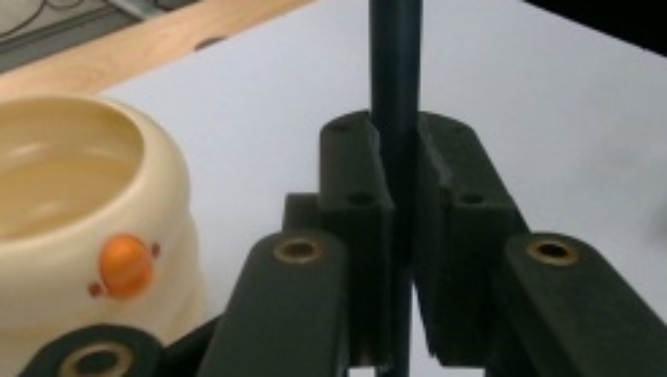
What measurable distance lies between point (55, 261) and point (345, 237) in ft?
0.407

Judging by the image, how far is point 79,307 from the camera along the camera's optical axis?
183 millimetres

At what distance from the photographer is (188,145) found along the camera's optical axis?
1.223 feet

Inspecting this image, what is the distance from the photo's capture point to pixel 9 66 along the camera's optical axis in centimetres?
164.1

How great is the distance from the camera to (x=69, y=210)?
261 millimetres

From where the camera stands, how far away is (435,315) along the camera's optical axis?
0.090m

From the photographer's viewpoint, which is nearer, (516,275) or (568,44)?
(516,275)

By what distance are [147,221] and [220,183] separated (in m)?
0.156

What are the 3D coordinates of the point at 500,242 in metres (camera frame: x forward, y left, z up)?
(0.085, -0.025, -0.008)

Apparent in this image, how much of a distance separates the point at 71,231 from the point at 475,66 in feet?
1.193

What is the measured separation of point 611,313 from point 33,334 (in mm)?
176

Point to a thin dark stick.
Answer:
(397, 166)

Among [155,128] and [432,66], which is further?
[432,66]

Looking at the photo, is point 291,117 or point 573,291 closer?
point 573,291

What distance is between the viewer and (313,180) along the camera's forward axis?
355 millimetres

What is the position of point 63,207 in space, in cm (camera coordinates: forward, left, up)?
(25.9, 11.6, -0.8)

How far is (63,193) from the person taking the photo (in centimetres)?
25.7

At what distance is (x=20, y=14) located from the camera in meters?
1.861
